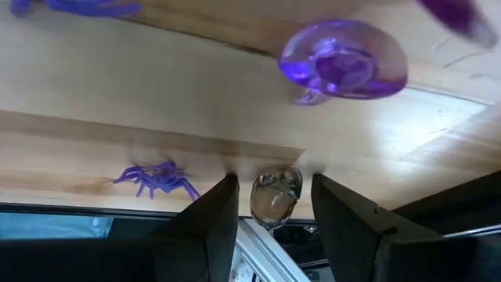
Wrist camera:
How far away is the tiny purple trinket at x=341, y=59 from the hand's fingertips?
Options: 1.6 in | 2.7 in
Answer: 2.7 in
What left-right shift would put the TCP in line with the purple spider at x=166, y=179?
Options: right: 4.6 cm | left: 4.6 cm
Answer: left: 4.6 cm
